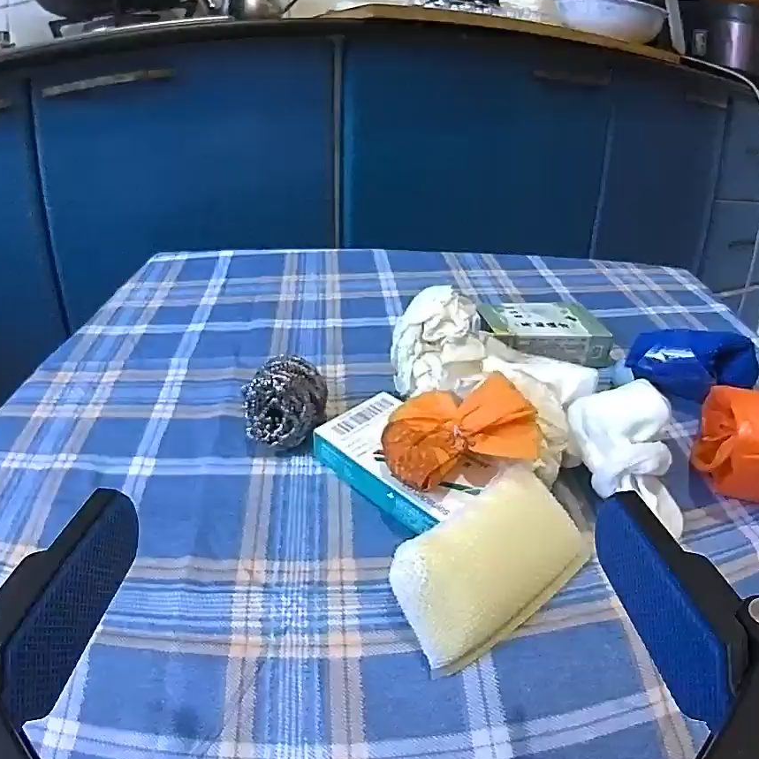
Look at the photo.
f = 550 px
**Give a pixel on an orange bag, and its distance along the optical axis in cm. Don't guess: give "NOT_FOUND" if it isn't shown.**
<748, 444>, 20.3 cm

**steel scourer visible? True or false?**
True

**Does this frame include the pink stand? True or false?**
False

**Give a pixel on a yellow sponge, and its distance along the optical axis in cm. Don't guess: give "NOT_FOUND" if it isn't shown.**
<486, 567>, 18.4 cm

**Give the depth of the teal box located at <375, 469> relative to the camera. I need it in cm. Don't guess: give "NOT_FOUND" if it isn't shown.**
24.2 cm

